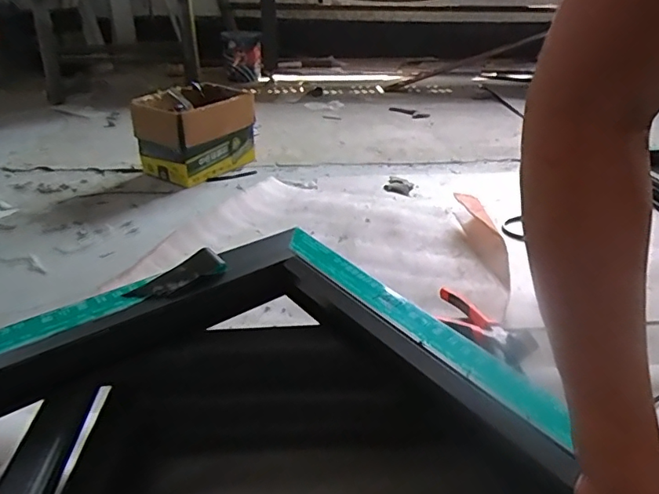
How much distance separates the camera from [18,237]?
1.36m

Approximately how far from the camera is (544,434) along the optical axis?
0.44 meters

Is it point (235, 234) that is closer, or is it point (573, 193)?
point (573, 193)

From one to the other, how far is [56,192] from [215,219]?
62.1 centimetres

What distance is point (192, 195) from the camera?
1630 millimetres

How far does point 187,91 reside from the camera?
179.7 centimetres

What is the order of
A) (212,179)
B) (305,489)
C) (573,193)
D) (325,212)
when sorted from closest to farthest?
(573,193), (305,489), (325,212), (212,179)

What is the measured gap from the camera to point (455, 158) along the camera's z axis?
2002 mm

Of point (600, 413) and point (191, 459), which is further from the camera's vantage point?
point (191, 459)

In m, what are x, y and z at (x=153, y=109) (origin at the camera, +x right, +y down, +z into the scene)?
(-0.551, -0.433, 1.636)

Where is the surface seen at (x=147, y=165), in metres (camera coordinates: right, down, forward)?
(-0.609, -0.275, 1.762)

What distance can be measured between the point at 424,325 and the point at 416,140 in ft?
5.62

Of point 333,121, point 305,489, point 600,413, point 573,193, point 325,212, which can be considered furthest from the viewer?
point 333,121

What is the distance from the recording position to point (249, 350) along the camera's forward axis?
25.69 inches

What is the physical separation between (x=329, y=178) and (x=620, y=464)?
1498 mm

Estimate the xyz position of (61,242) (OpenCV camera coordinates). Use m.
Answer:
(-0.682, -0.012, 1.355)

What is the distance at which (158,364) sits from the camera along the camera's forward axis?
649 millimetres

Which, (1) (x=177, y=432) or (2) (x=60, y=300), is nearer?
(1) (x=177, y=432)

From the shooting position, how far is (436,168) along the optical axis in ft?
6.04

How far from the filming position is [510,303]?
109.8cm

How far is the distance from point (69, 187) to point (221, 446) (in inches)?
48.02

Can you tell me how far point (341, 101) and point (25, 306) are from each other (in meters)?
1.98

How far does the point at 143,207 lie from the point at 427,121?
141.3 centimetres
